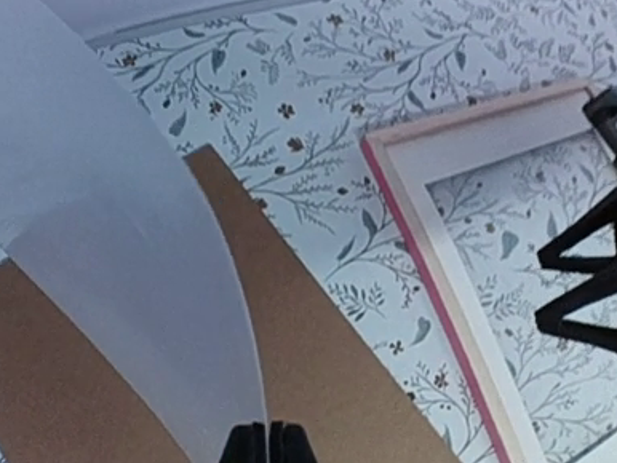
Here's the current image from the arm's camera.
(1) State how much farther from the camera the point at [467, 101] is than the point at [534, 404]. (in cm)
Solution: Around 11.8 cm.
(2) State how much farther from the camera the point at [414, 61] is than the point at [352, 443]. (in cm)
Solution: Around 16.6 cm.
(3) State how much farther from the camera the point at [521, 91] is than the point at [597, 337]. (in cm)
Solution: Around 32.3 cm.
